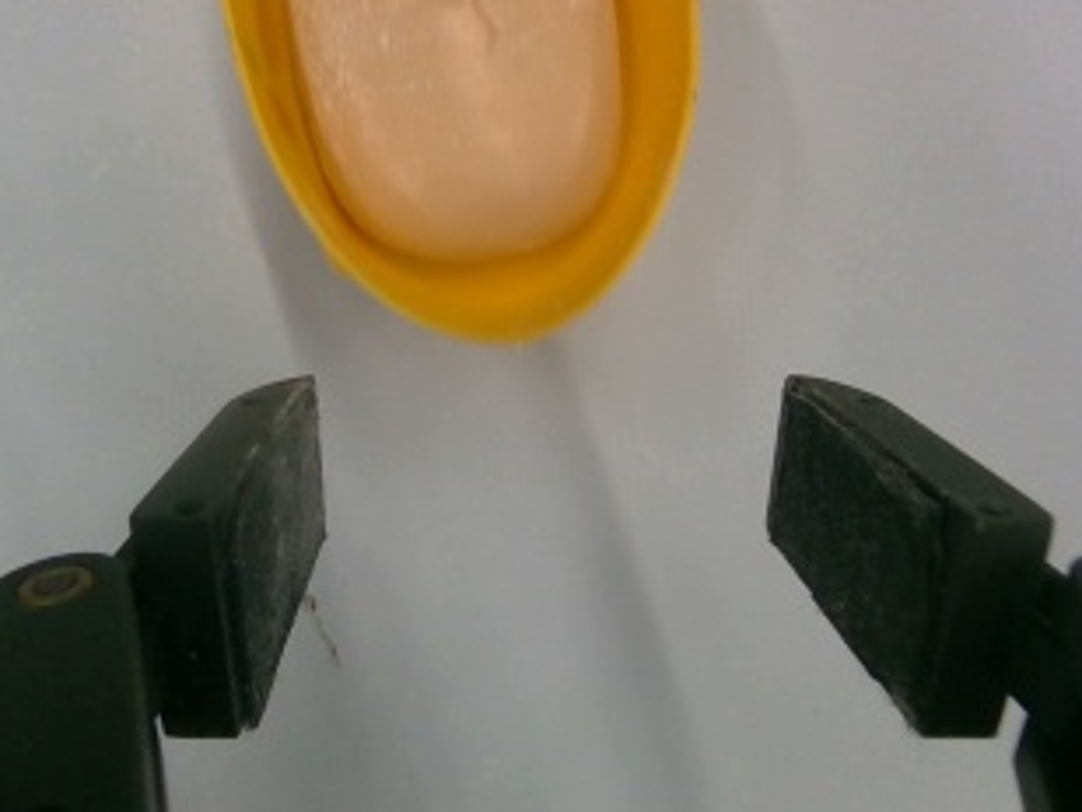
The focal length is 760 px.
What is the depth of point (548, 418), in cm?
16.9
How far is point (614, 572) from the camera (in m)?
0.166
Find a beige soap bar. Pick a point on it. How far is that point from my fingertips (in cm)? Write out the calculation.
Where the fingertips would meet: at (549, 435), depth: about 11.2 cm
Beige soap bar: at (456, 61), depth: about 13.6 cm
Forward = object depth - fingertip depth = 13.6 - 11.2 = 2.4 cm
Right of the fingertips: about -1.5 cm
Down from the fingertips: about -6.6 cm
Distance = sqrt(forward^2 + right^2 + down^2) = sqrt(2.4^2 + (-1.5)^2 + (-6.6)^2) = 7.2 cm
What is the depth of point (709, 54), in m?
0.177
